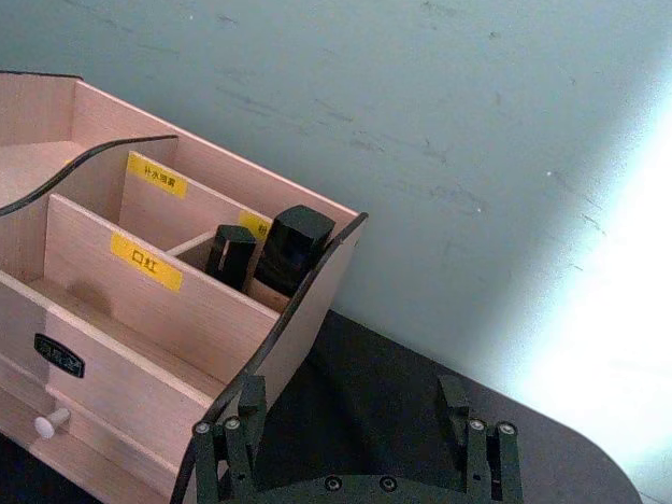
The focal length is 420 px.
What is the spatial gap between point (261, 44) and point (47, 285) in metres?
0.267

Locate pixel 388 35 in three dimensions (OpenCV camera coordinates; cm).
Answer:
(4.4, -18.0, 35.2)

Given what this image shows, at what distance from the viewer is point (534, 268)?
389mm

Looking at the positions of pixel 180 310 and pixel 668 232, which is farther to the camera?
pixel 668 232

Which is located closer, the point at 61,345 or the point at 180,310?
the point at 61,345

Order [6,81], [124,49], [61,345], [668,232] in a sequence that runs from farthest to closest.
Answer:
[124,49] → [668,232] → [6,81] → [61,345]

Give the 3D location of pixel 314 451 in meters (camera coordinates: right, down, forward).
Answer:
(-0.014, 0.134, 0.281)

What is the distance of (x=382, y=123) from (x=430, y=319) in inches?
7.84

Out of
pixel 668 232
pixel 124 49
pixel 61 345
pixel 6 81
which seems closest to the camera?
pixel 61 345

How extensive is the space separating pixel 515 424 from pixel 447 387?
28.1 centimetres

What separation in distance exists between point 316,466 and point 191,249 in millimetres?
160

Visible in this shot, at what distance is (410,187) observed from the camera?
15.44 inches

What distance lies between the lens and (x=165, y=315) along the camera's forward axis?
0.807 feet

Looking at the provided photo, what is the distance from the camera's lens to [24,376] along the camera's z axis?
8.33 inches

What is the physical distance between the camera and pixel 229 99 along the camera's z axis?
409 mm

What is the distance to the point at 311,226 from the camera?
0.235m

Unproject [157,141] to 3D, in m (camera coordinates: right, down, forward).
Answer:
(-0.133, -0.082, 0.314)

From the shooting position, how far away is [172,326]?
247mm

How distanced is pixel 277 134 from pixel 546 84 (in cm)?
23.5

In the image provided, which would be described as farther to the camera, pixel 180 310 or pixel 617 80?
pixel 617 80

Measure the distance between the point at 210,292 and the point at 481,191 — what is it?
0.847 ft

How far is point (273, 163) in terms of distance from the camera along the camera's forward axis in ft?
1.376

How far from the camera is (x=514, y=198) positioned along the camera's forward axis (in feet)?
1.221
